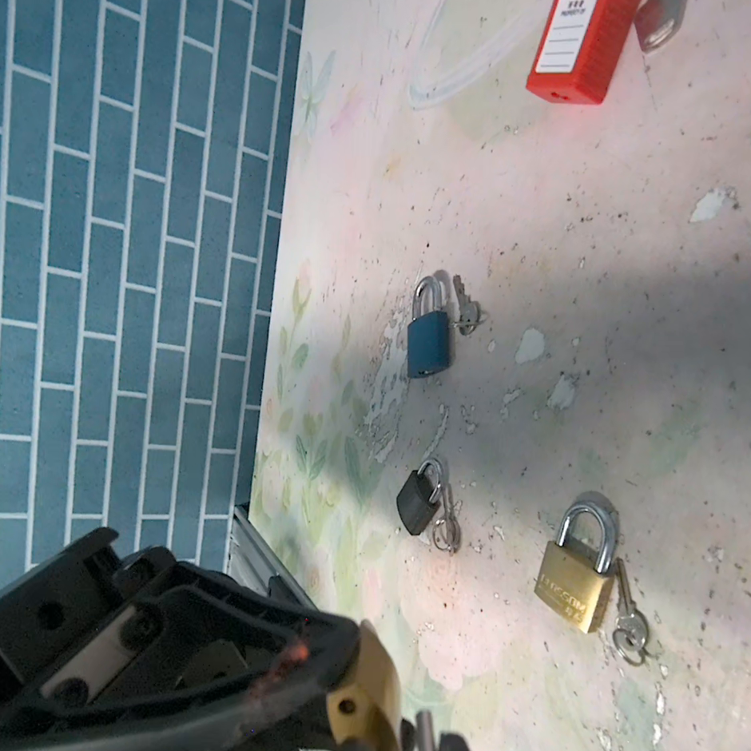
Longest visible extent of the gold lock? No need to be exact.
Answer:
5 centimetres
Grasp planning: width of the gold lock? No need to be exact.
Answer:
3 centimetres
Which of these two is further from the camera: the gold lock, the blue padlock located at (431,323)?
Answer:
the blue padlock
Nearer to camera: the red padlock located at (580,41), or the black padlock located at (419,494)?
Answer:
the red padlock
